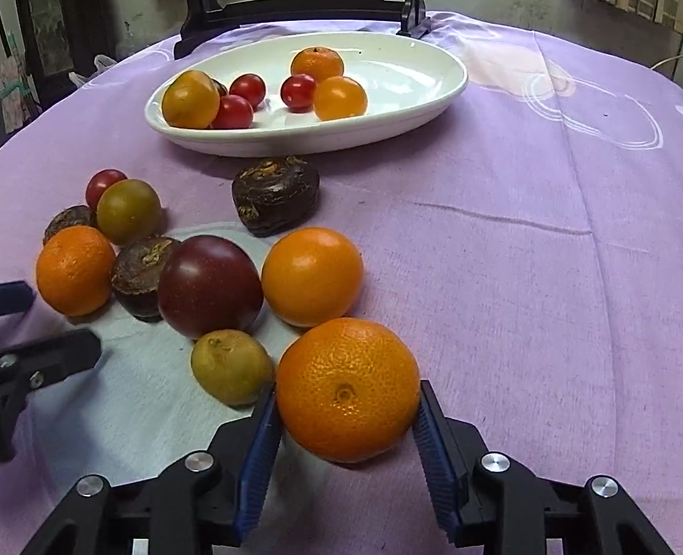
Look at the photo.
Input: By what amount is pixel (187, 152) deeper than pixel (82, 463)?
A) 13.5 inches
B) 5.5 inches
C) 8.6 inches
Output: B) 5.5 inches
Input: By what amount is pixel (63, 111) deeper than pixel (489, 442)?
A) 47.4 inches
B) 21.8 inches
C) 4.6 inches
D) 10.1 inches
Output: D) 10.1 inches
Input: By what amount is pixel (395, 179) deeper than pixel (182, 299)?
A) 1.0 inches
B) 1.5 inches
C) 2.2 inches
D) 3.3 inches
Output: D) 3.3 inches
Input: Depth estimate for pixel (193, 286), please.
A) 16.9 inches
B) 7.5 inches
C) 11.3 inches
D) 5.0 inches
Output: D) 5.0 inches
Input: Calculate the distance from pixel (489, 442) to pixel (193, 286).
A) 3.1 inches
B) 4.6 inches
Output: B) 4.6 inches
